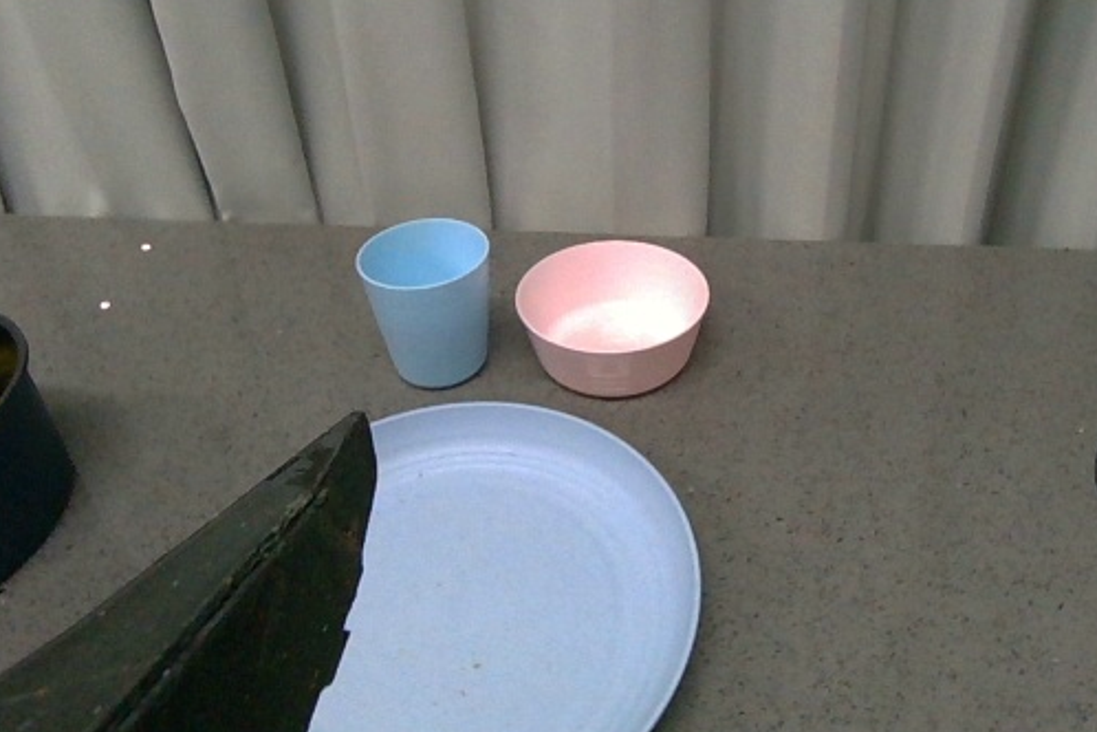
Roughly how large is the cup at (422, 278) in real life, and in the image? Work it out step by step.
Real size ≈ 10.3 cm
Edges: (422, 219), (422, 386)
Size in pixels = 386 − 219 = 167 px
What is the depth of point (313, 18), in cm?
63.4
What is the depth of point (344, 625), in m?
0.085
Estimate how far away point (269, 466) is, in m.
0.483
